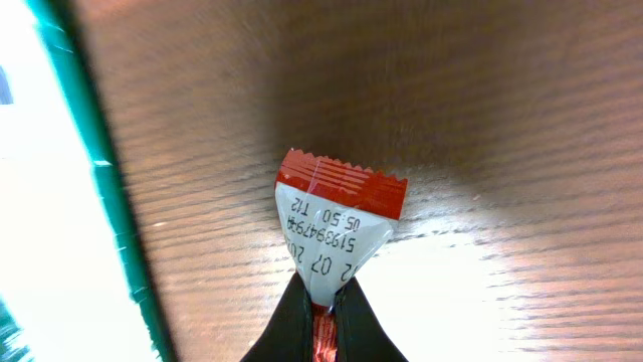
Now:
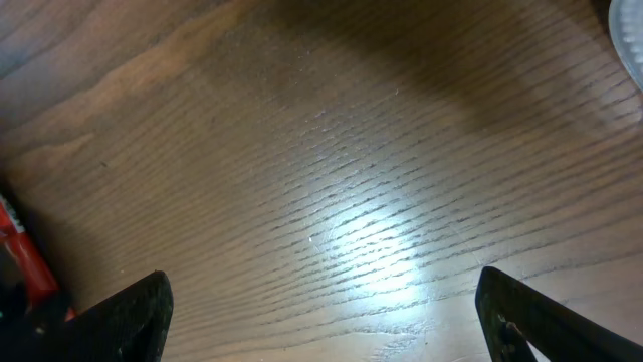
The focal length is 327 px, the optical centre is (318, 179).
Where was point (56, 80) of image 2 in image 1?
out of view
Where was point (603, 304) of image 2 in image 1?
out of view
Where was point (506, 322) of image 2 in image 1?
on the gripper
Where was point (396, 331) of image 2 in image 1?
out of view
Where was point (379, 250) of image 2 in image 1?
out of view
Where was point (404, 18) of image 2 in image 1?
out of view
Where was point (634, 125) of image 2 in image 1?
out of view
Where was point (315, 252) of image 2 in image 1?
out of view
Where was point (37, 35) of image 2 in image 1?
out of view
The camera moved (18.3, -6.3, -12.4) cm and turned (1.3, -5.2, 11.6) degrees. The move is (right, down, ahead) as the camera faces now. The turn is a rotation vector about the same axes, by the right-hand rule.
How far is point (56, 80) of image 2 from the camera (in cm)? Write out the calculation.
Match in image 1: out of view, so can't triangulate
Depth by eye ≈ 17.5 cm
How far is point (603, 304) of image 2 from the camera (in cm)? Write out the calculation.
Match in image 1: out of view, so can't triangulate
Depth by eye ≈ 15.2 cm
